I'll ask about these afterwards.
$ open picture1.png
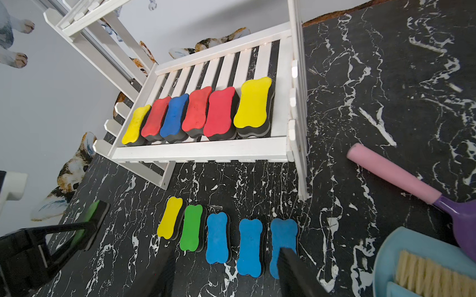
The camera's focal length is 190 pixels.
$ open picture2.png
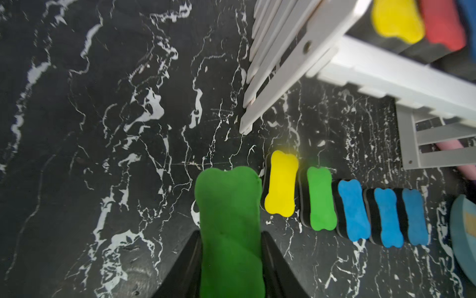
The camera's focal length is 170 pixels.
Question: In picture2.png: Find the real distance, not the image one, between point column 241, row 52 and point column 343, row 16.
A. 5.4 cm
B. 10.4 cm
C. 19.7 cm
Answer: C.

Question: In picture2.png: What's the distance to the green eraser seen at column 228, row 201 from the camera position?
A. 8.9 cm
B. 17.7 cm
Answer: A.

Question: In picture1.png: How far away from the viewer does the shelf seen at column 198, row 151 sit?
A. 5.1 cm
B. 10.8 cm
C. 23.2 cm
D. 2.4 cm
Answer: C.

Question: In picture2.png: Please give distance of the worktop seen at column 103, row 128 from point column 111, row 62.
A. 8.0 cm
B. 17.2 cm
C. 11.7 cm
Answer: A.

